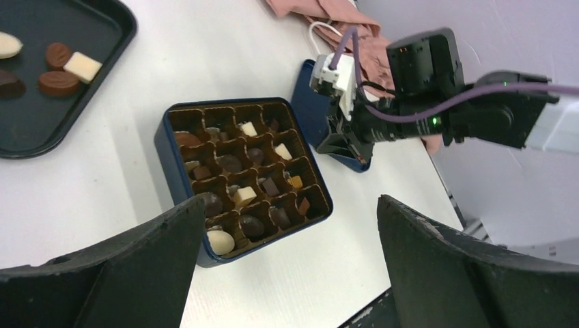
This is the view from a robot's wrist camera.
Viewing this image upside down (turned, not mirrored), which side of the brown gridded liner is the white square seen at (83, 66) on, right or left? Right.
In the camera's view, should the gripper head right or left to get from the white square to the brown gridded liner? Right.
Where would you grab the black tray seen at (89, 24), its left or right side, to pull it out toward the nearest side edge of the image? Left.
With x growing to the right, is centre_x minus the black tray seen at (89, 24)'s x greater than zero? Yes.
